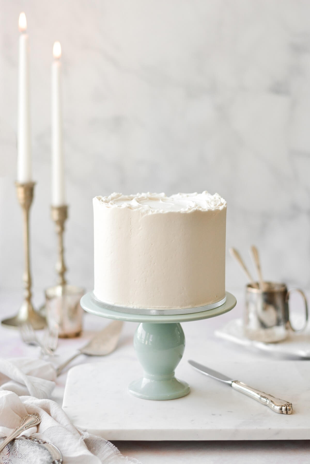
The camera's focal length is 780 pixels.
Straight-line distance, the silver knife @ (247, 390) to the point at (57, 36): 0.870 m.
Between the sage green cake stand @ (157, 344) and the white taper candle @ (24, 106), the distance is 0.525 m.
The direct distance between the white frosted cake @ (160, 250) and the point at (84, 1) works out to 0.801 m.
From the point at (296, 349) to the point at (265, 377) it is 0.124 m.
